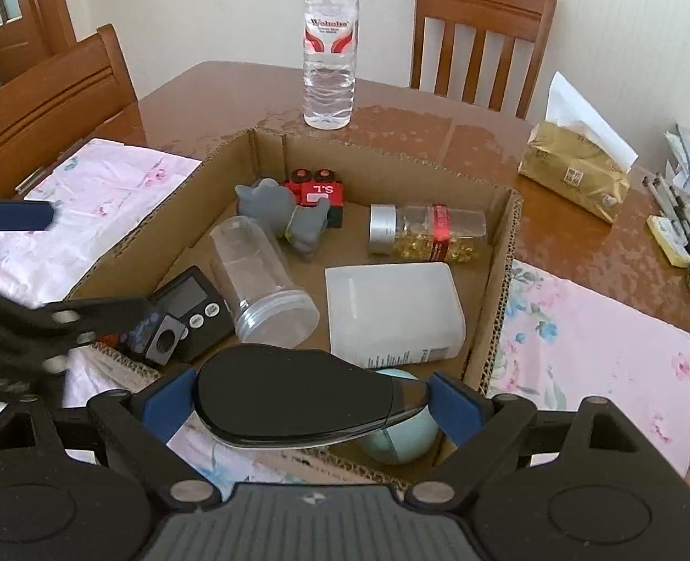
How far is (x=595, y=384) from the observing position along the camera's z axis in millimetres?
274

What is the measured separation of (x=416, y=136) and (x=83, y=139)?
47.1 cm

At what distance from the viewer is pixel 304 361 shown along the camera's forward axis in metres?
0.136

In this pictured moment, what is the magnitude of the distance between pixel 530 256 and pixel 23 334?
1.256 ft

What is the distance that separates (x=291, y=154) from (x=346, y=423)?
29.3 cm

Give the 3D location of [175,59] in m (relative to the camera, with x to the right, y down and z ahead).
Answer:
(-0.690, -0.925, 1.418)

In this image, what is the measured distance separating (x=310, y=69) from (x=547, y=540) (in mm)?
483

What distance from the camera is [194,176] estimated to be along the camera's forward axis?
30.6 centimetres

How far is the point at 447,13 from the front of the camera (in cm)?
91.5

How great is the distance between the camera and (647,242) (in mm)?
384

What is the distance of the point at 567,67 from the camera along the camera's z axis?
93.2 cm

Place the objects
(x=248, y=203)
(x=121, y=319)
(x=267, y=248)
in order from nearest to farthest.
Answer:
(x=121, y=319) < (x=267, y=248) < (x=248, y=203)

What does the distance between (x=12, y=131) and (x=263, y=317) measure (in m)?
0.536

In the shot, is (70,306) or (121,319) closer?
(70,306)

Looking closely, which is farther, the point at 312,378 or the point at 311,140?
the point at 311,140

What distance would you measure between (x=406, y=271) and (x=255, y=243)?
0.332 ft

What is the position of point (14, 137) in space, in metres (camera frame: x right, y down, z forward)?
(-0.485, -0.215, 0.430)

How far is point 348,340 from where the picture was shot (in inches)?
9.28

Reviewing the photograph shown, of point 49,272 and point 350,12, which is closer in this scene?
point 49,272

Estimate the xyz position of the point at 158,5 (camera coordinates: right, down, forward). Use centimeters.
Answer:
(-71.9, -110.3, 123.0)

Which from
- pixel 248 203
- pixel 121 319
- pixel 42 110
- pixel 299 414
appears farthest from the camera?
pixel 42 110

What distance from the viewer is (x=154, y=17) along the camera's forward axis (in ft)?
4.210

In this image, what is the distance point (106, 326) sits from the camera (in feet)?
0.464
